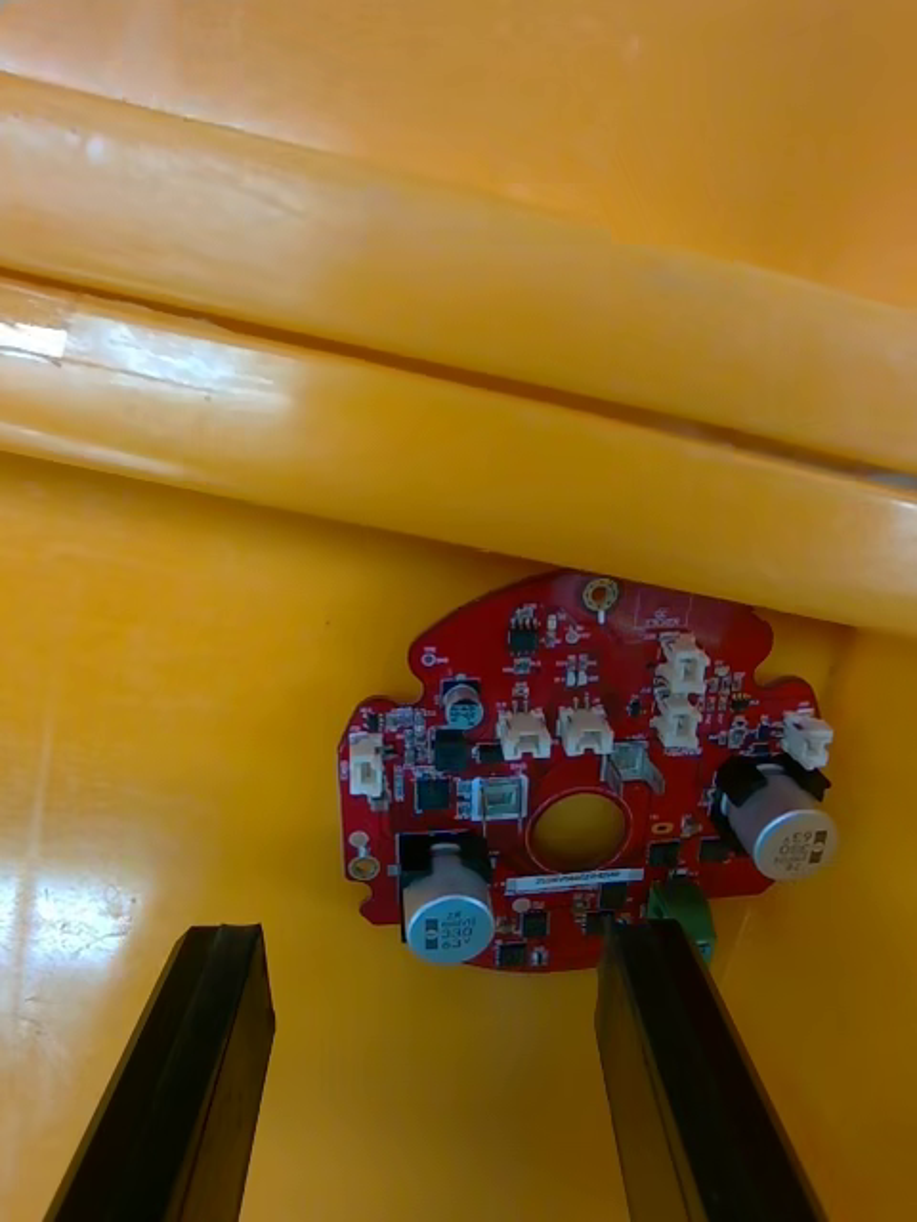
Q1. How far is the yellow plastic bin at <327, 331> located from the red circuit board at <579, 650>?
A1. 3.2 inches.

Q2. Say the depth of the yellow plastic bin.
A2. 2.7 inches.

